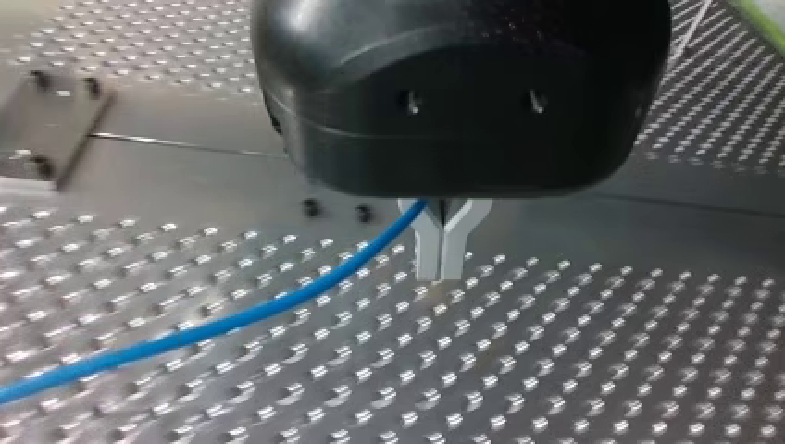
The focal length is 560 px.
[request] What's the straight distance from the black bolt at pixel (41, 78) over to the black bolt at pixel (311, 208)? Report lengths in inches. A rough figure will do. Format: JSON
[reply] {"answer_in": 8}
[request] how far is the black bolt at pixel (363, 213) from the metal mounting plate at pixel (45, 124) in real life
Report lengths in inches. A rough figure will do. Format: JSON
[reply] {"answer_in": 7}
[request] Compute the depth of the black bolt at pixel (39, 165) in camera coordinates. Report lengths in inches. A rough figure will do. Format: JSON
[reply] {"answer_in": 11}
